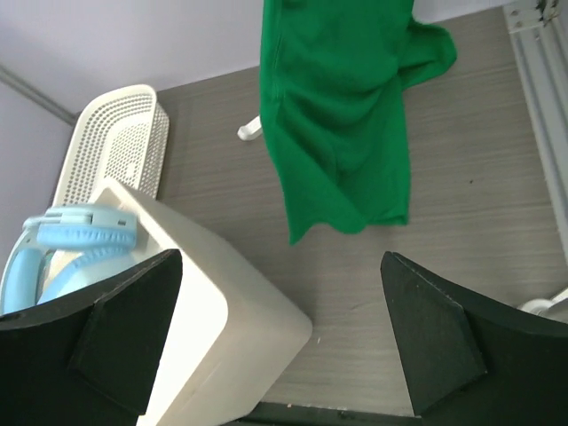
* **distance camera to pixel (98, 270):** 334 mm
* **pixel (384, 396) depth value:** 501 mm
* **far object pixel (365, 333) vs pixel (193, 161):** Pixel (193, 161)
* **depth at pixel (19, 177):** 874 mm
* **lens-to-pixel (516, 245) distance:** 508 mm
